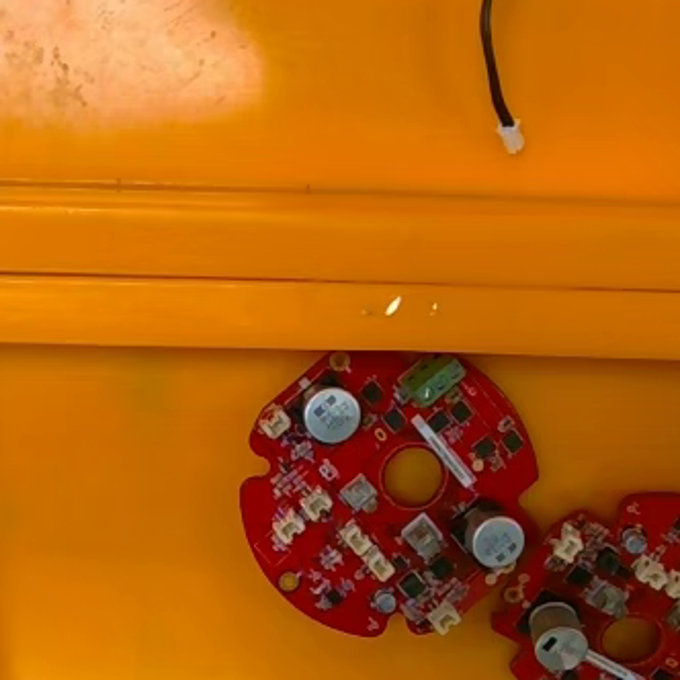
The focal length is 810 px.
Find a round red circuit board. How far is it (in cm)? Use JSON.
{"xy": [332, 535], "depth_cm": 24.6}
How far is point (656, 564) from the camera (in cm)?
24.6
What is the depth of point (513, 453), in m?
0.248
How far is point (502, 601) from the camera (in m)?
0.264
